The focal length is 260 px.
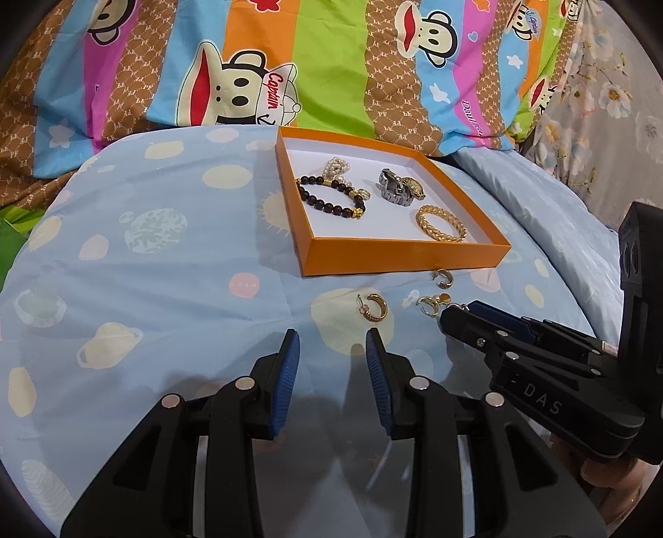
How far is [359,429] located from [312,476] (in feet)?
0.112

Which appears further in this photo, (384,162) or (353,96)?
(353,96)

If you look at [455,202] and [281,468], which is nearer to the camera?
[281,468]

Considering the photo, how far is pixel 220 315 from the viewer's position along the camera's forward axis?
13.0 centimetres

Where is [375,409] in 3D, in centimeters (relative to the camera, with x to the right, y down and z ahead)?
(2.3, 7.2, 11.6)

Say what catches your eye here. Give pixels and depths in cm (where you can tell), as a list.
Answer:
- orange box [406, 255]: 17.2 cm
- light blue spotted sheet [145, 269]: 13.3 cm
- gold hoop earring [373, 308]
- pale blue pillow [538, 198]: 41.1 cm

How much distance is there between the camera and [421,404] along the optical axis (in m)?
0.069

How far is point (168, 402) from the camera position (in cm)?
6.2

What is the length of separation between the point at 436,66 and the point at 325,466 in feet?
2.416

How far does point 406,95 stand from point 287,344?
54.4 centimetres

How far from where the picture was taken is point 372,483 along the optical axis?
3.48 inches

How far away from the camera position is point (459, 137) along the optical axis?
458mm

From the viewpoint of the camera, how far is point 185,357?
109mm

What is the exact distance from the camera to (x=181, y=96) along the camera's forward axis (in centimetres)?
29.8

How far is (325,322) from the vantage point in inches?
5.69

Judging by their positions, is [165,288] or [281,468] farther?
[165,288]

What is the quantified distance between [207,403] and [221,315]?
0.065 metres

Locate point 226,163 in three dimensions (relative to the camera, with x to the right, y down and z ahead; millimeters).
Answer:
(-110, -111, 236)
